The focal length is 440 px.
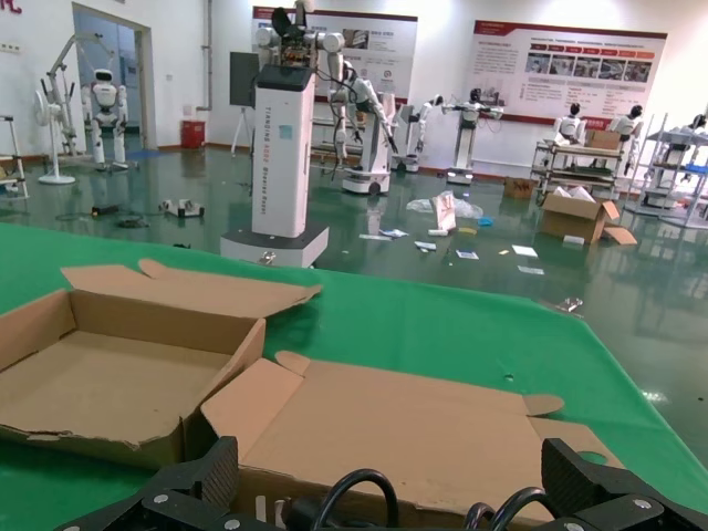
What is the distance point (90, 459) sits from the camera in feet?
1.132

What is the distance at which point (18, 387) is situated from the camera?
41.2cm

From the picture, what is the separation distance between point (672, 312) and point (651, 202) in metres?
3.691

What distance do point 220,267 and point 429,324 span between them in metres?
0.376

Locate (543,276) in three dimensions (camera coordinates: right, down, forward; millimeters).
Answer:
(1455, 61, 3358)

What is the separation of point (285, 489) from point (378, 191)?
545.7 cm

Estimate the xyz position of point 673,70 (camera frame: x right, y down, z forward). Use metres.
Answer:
(4.394, -2.747, 5.944)

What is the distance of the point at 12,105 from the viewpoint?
15.497 feet

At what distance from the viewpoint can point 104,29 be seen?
5573mm

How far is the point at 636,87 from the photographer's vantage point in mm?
6094

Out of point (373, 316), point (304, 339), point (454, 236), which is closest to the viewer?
point (304, 339)

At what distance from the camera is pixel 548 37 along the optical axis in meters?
6.109

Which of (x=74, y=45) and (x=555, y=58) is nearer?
(x=74, y=45)

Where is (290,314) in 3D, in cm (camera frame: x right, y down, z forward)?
(-9.4, 6.6, 61.9)

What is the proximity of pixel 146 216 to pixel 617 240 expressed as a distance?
188.37 inches

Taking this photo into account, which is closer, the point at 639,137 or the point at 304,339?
the point at 304,339

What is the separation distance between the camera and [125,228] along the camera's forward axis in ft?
11.747

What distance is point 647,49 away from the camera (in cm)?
595.8

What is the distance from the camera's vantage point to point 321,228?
2.973 m

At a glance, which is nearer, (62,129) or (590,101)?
(62,129)

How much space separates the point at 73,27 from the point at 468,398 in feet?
21.956

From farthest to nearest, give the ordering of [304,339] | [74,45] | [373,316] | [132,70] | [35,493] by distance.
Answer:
[132,70], [74,45], [373,316], [304,339], [35,493]

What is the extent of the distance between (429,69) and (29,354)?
22.441 feet
